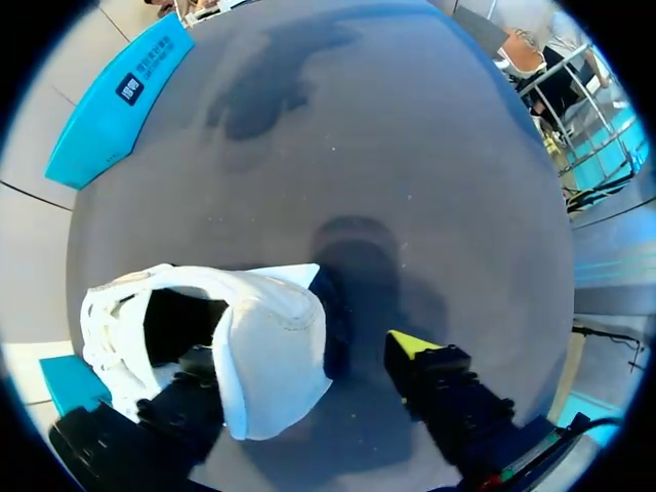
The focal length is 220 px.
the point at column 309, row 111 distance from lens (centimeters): 19.0
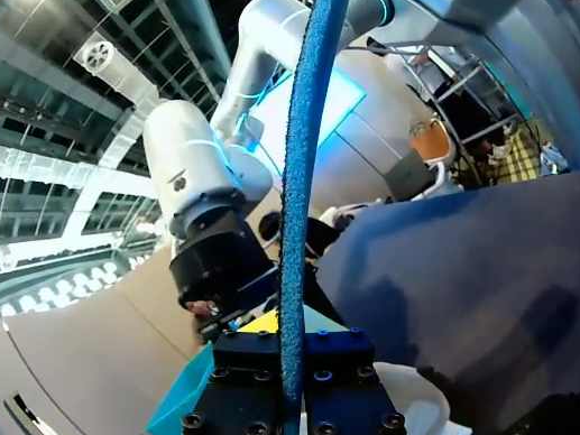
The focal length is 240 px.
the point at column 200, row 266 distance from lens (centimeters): 15.2
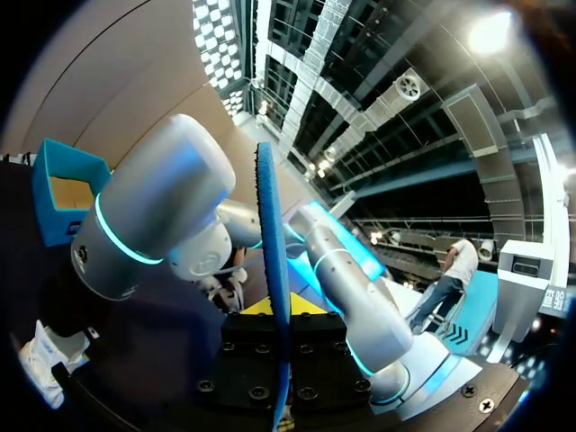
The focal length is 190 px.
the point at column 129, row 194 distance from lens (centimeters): 10.7
